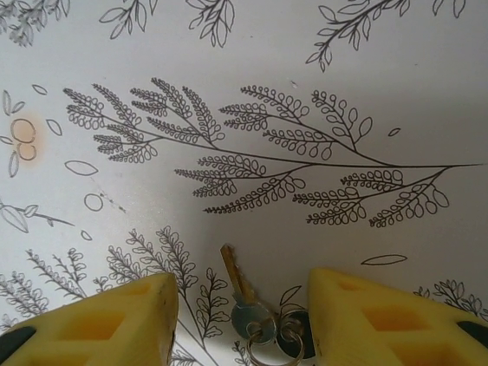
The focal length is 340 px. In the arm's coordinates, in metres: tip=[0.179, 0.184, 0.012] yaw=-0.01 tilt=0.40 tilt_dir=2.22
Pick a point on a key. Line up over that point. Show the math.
Key: pixel (254, 320)
Going straight down, the gripper lands at: (245, 280)
Error right in the picture ≈ 0.003 m
Error up in the picture ≈ -0.012 m
Picture right, in the arm's axes = (cos(yaw), sin(yaw)) = (cos(-0.01), sin(-0.01)) = (1.000, -0.010)
Picture up, in the arm's axes = (-sin(yaw), cos(yaw)) = (0.010, 1.000)
Move = error right × picture right + error up × picture up = 0.003 × (1.000, -0.010) + (-0.012) × (0.010, 1.000) = (0.003, -0.012) m
Goal = tip + move = (0.179, 0.184) + (0.003, -0.012) = (0.182, 0.172) m
Distance to move = √(0.003² + (-0.012)²) = 0.012 m
Lined up before the move (within 0.02 m)? 0.012 < 0.02, so yes
